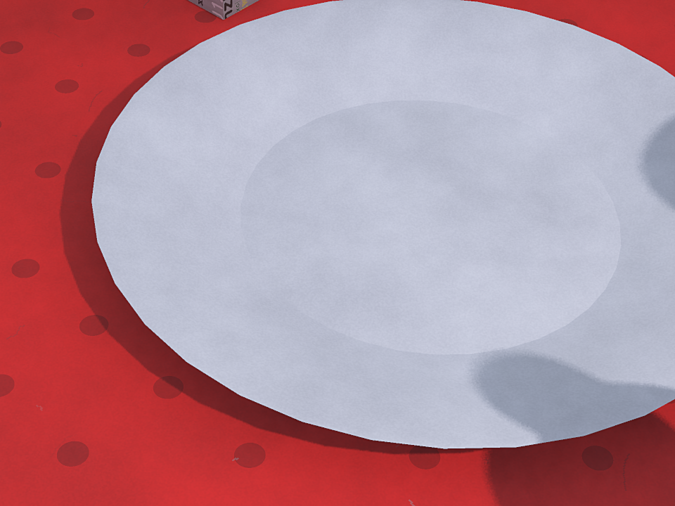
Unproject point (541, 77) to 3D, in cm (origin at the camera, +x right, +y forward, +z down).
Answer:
(8.1, 51.1, -7.0)

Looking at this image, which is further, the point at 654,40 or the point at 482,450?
the point at 654,40

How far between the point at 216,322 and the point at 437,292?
7.7cm

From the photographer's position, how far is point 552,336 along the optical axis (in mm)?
417

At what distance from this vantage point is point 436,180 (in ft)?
1.551

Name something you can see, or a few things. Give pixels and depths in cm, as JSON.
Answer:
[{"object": "plate", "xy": [406, 221], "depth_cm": 45.6}]

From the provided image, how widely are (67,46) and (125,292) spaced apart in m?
0.171

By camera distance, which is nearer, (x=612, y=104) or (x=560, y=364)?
(x=560, y=364)

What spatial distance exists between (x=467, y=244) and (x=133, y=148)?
124 mm

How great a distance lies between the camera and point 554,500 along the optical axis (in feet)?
1.231

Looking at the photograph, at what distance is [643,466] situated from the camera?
38.5cm

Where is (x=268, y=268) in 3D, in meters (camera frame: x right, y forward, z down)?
(-0.024, 0.436, 0.005)

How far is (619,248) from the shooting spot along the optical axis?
450 millimetres

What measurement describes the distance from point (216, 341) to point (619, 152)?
18.1 centimetres

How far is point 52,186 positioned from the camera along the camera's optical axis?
468mm

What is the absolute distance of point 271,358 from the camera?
39.3 cm

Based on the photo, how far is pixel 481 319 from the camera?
0.422 metres

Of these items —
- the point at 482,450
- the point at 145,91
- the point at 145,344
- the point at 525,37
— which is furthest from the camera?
the point at 525,37
